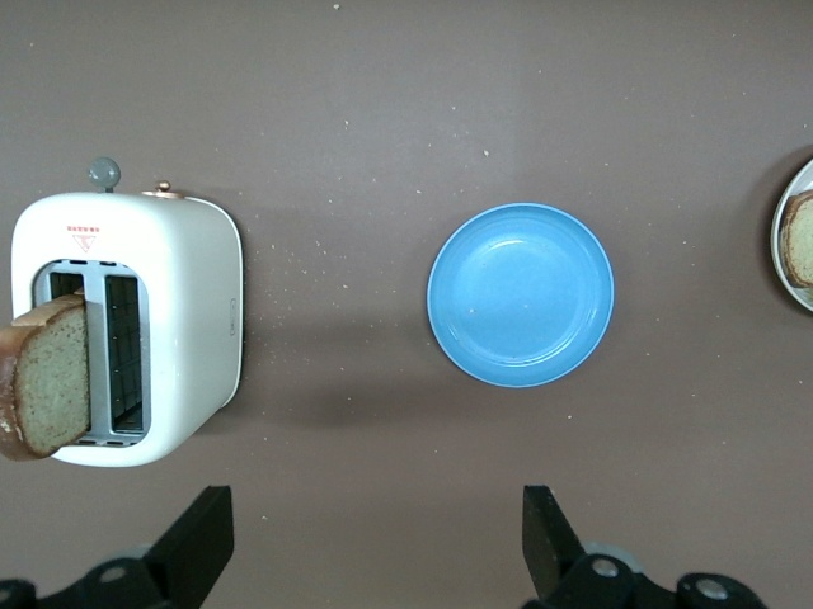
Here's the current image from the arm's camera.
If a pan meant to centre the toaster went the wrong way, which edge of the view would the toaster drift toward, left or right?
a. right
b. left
b
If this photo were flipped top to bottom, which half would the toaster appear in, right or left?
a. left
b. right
a
